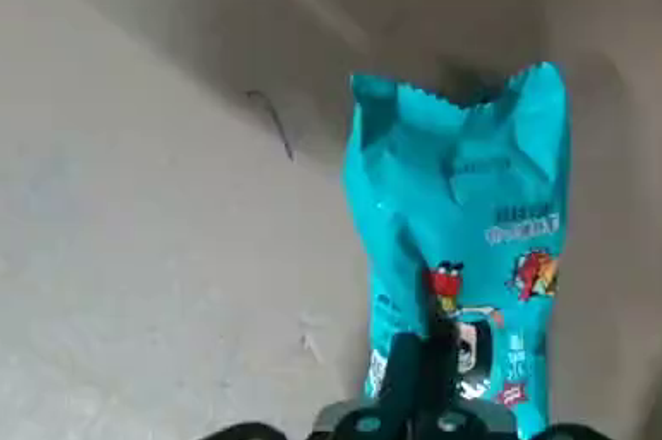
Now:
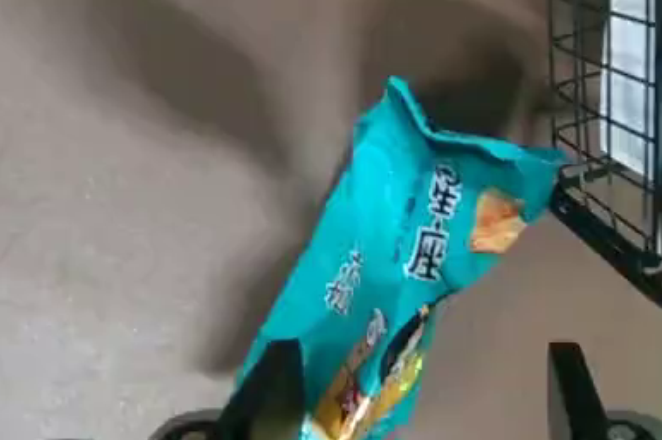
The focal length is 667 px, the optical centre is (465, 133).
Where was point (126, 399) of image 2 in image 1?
out of view
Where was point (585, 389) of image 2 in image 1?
on the gripper
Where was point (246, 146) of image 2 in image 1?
out of view
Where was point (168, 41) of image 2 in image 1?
hidden
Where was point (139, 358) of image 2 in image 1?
out of view
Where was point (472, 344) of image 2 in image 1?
out of view
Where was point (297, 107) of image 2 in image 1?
out of view
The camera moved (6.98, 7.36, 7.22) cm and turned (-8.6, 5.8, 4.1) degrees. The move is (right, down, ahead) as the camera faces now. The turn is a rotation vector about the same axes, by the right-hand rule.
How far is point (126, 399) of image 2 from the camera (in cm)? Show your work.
In image 1: out of view, so can't triangulate
Depth by eye ≈ 17.6 cm
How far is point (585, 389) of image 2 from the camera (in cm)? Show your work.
In image 1: it moves with the camera, so can't triangulate
Depth by eye ≈ 12.1 cm
